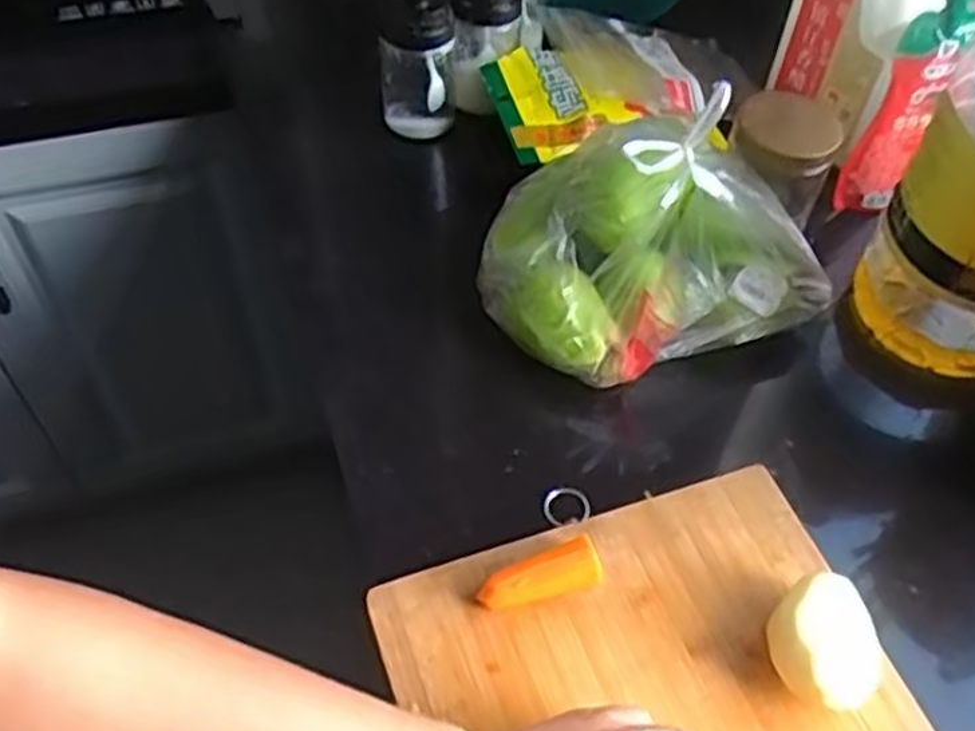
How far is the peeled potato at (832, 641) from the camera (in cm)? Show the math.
Opposite edges: (828, 570), (828, 710)
Actual size ≈ 7.9 cm
Size in pixels = 710 − 570 = 140 px
Focal length ≈ 920 px
Depth = focal length × actual size ÷ size in pixels = 920 × 7.9 ÷ 140 = 51.9 cm
